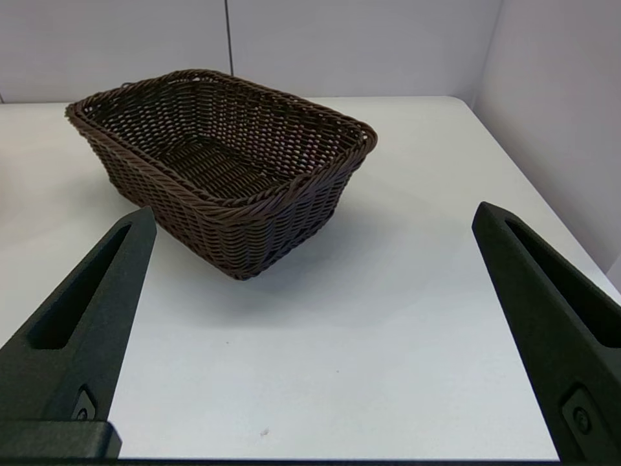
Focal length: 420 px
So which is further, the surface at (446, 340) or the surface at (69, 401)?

surface at (446, 340)

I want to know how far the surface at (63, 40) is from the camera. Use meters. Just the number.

0.630

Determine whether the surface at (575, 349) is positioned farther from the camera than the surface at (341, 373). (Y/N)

N

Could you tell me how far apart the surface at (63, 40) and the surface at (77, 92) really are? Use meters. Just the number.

0.087

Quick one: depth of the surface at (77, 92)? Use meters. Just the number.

0.690

